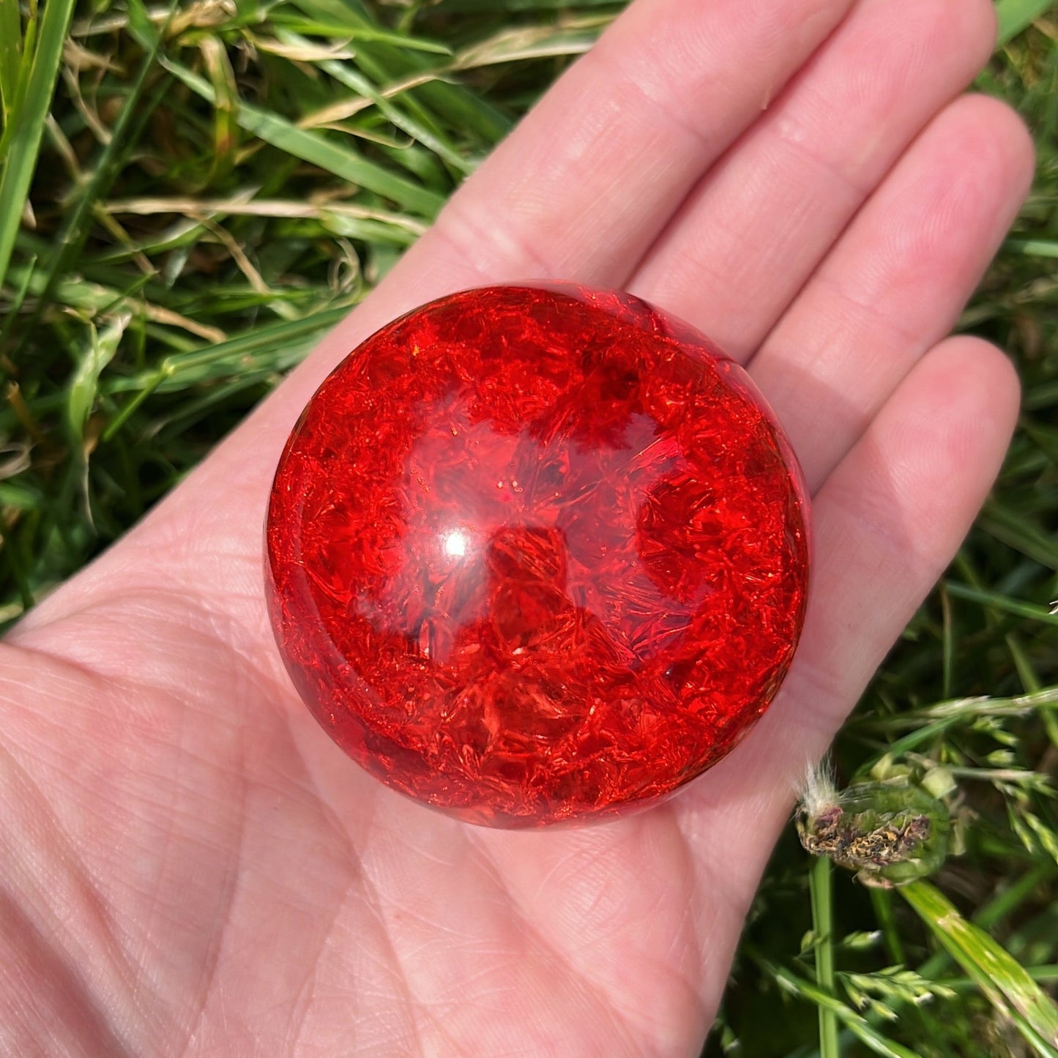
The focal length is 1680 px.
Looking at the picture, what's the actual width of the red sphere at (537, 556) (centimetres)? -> Approximately 5.5 centimetres.
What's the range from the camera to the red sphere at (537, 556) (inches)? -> Approximately 6.5 inches.
